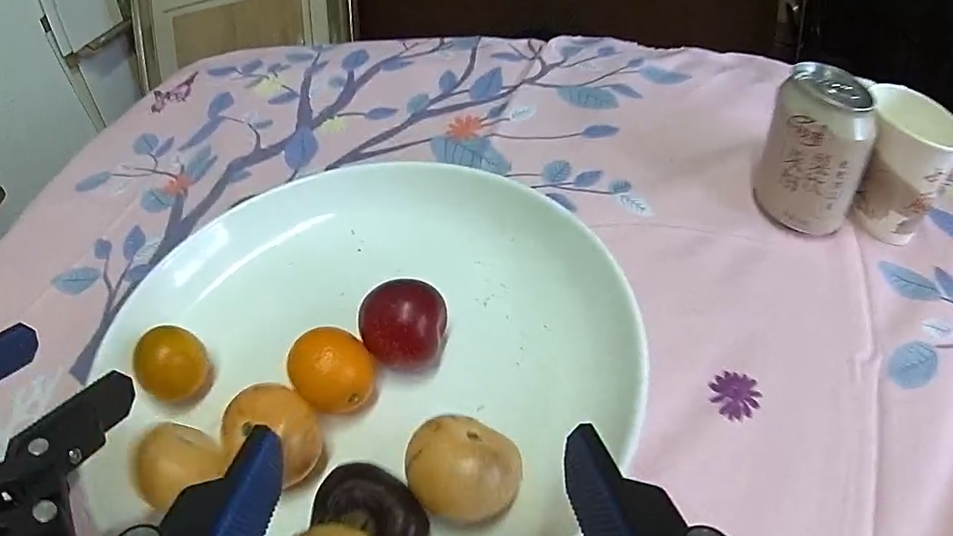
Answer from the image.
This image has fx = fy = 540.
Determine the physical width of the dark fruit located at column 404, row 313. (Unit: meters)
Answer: 0.036 m.
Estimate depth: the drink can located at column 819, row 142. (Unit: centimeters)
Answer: 22.3 cm.
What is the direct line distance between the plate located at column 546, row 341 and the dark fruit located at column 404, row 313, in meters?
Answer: 0.066 m.
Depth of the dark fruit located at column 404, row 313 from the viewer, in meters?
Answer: 0.222 m.
